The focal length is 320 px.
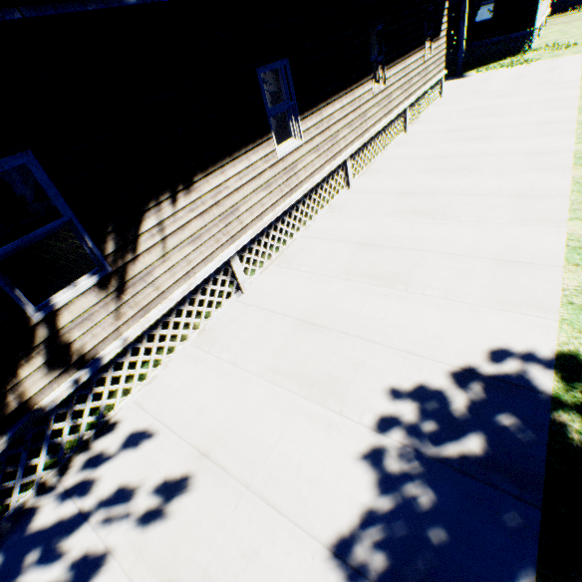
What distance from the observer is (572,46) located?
17.2m

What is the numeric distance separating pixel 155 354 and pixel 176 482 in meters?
2.44

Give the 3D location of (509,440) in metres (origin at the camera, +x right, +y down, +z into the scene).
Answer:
(2.26, 1.55, 3.43)

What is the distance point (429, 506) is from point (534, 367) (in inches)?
85.0

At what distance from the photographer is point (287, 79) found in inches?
248

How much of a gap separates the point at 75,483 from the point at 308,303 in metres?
4.23

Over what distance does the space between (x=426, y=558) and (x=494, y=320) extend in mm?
3126

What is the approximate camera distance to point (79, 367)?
13.5 ft

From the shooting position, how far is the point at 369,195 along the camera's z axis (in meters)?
8.74

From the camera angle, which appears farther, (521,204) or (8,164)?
(521,204)

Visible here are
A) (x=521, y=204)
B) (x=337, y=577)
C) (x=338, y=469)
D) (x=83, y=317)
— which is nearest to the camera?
(x=337, y=577)

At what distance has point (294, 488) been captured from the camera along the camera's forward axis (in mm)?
3514

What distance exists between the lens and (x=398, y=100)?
36.0 feet

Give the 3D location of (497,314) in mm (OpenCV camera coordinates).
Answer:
(2970, 327, 4714)

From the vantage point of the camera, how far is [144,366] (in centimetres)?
553

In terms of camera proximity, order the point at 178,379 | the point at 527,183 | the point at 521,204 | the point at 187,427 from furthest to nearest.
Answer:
the point at 527,183 > the point at 521,204 > the point at 178,379 > the point at 187,427

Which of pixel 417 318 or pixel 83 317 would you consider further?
pixel 417 318

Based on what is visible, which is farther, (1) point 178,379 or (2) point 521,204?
(2) point 521,204

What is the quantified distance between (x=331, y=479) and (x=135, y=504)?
2.32 m

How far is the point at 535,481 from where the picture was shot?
123 inches

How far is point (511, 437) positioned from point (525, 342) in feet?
4.63

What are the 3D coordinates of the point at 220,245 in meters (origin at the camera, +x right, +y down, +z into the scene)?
(-1.28, -0.83, 5.71)

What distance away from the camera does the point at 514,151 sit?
346 inches
